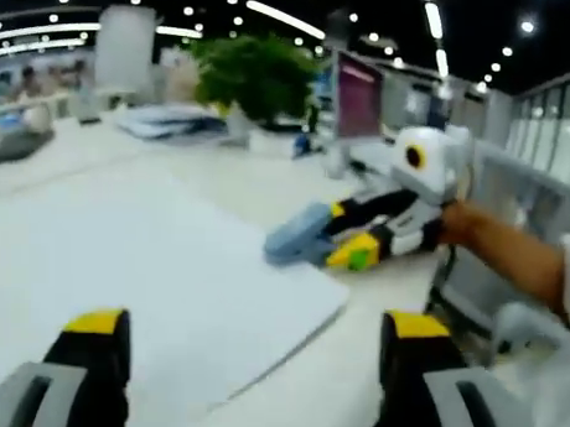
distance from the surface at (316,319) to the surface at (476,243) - 23.1 cm
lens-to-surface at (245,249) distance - 25.0 cm
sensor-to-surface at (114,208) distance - 26.7 cm
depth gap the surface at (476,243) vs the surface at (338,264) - 3.7 cm
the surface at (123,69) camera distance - 391.8 cm
